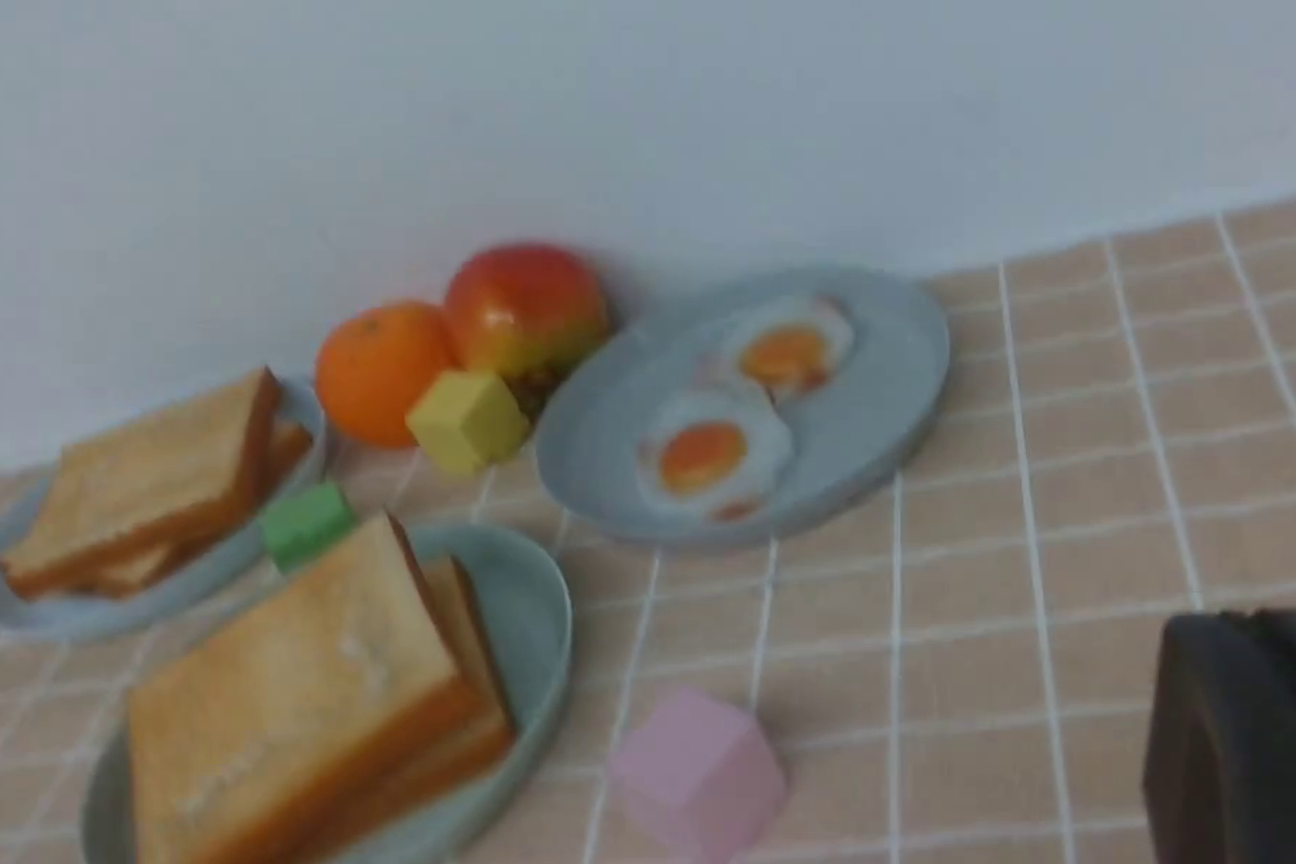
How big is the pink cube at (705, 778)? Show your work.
True size ≈ 4.7 cm
Edge pixels: (640, 726), (765, 826)
Size in the image = sqrt((765 - 640)^2 + (826 - 726)^2) = 160 px
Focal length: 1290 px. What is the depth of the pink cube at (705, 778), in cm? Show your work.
Distance from the camera = focal length * true size / size in the image = 1290 * 4.7 / 160 = 37.9 cm
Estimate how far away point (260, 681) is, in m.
0.453
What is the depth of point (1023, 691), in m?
0.399
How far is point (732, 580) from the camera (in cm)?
48.6
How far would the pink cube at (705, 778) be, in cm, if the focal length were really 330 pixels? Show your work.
Distance from the camera = focal length * true size / size in the image = 330 * 4.7 / 160 = 9.7 cm
